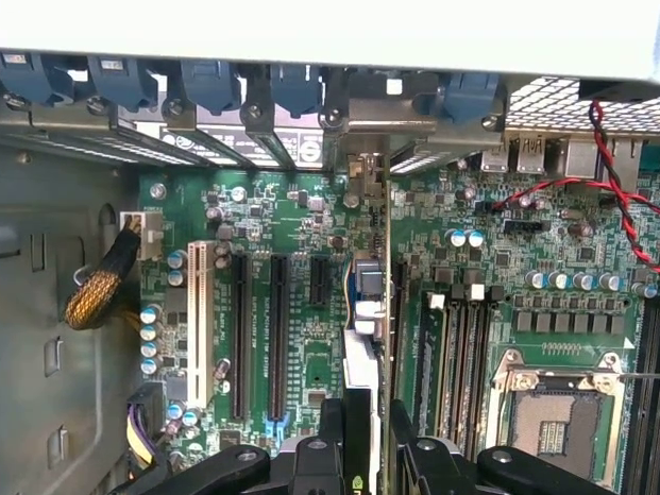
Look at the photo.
What distance is the gpu near (362, 362) from the camera at?
Answer: Approx. 12.7 cm.
What depth does the camera see the spot at (645, 280) at?
Answer: Approx. 22.4 cm.
How far is the spot at (263, 287) from where the picture was taken?
Answer: Approx. 22.2 cm.
Depth reading at the spot at (180, 316)?
Answer: Approx. 22.2 cm.
Going by depth from the camera, is the spot at (593, 175) the nearer one relative to the spot at (659, 343)?
Answer: Yes.
